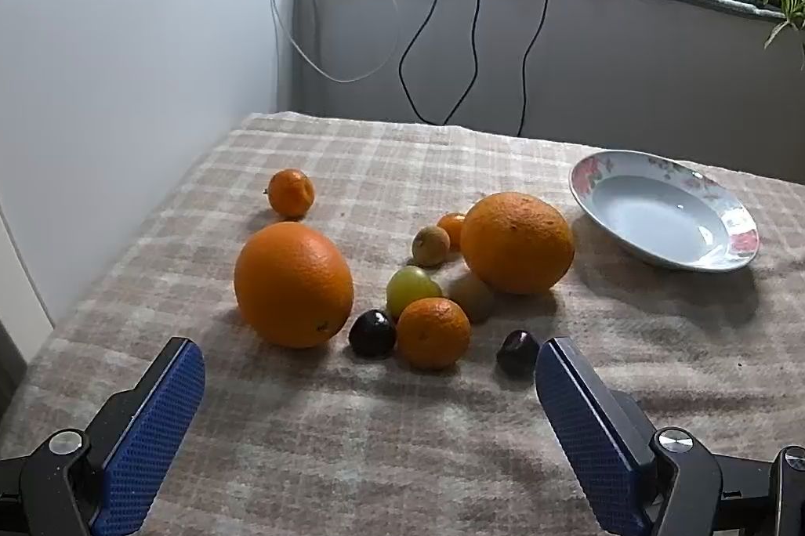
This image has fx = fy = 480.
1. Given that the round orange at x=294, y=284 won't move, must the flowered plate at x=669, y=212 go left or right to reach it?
left
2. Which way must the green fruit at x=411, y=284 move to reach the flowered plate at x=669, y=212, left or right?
right
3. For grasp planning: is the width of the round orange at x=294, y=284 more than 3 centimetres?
yes
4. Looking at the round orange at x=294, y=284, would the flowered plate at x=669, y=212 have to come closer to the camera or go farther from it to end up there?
closer
